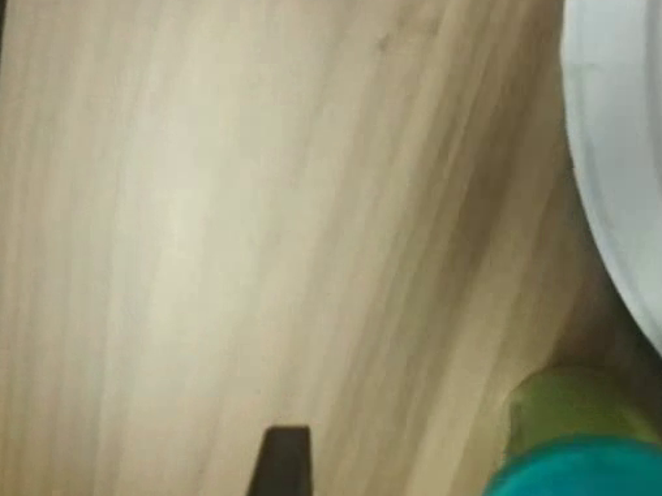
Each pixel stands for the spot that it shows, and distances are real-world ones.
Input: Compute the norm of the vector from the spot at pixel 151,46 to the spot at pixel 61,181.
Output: About 4 centimeters
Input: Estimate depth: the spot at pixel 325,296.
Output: About 23 centimeters
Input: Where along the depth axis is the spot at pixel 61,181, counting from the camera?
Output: About 23 centimeters
